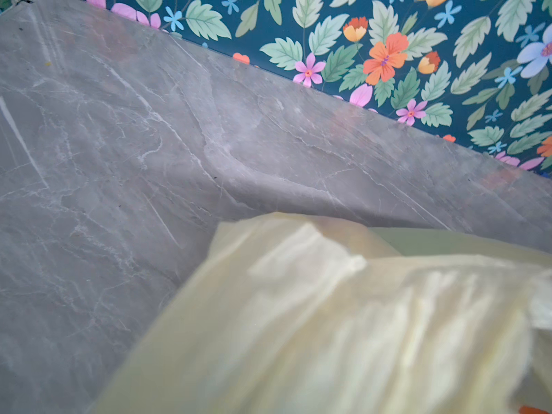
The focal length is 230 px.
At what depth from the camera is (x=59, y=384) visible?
14.2 centimetres

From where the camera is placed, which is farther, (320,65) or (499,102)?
(499,102)

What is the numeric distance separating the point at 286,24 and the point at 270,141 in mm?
216

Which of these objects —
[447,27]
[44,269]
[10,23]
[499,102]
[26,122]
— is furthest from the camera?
[499,102]

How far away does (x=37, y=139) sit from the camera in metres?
0.213

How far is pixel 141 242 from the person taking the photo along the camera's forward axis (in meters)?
0.203

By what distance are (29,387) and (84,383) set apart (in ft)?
0.100

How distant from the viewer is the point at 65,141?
22.3 centimetres

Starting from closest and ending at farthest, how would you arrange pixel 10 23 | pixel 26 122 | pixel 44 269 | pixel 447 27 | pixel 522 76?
1. pixel 44 269
2. pixel 26 122
3. pixel 10 23
4. pixel 447 27
5. pixel 522 76

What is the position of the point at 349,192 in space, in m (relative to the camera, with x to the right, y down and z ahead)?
(0.103, -0.019, 0.337)

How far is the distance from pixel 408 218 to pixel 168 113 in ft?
1.190

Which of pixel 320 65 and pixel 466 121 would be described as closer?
pixel 320 65

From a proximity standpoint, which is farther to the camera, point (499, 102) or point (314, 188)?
point (499, 102)

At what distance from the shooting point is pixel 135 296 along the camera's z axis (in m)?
0.181

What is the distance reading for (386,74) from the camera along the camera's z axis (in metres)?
0.464

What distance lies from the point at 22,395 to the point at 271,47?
50.6cm

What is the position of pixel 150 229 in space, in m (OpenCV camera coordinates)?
(-0.119, 0.020, 0.212)

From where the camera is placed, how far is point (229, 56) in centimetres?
43.5

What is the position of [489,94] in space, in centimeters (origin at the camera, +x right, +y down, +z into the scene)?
(42.3, -21.1, 49.6)

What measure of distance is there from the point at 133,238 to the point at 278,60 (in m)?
0.397

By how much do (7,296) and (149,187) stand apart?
0.129 m

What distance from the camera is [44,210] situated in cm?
18.7

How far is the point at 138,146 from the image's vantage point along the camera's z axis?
0.251 metres
